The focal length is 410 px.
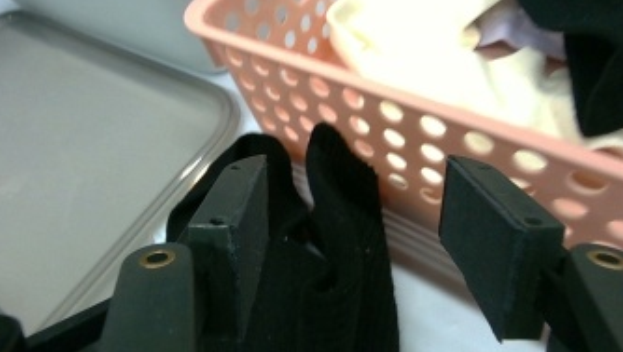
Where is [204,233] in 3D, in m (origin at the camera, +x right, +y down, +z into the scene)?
(-0.019, 0.010, 0.071)

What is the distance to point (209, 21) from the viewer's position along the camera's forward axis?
17.3cm

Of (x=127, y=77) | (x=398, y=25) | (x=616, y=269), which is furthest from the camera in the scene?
(x=127, y=77)

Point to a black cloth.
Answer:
[338,252]

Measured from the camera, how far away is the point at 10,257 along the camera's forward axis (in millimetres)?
222

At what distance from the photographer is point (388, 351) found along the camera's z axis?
0.485 feet

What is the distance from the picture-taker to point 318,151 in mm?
170

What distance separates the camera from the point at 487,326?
0.512 feet

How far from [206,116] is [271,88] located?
0.089 metres

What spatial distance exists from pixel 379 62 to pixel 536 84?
0.275 ft

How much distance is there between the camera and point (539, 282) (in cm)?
7.1

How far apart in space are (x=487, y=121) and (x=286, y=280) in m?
0.105

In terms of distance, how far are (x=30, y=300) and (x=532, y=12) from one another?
279 mm

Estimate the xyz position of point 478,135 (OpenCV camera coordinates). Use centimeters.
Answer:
(4.9, -1.2, 11.7)

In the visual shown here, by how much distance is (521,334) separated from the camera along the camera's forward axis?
75 mm

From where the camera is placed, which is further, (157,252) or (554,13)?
(554,13)

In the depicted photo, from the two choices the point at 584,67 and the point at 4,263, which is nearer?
the point at 584,67

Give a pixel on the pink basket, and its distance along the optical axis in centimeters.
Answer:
(450,140), 12.8 centimeters

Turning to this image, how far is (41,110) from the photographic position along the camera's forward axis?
290mm
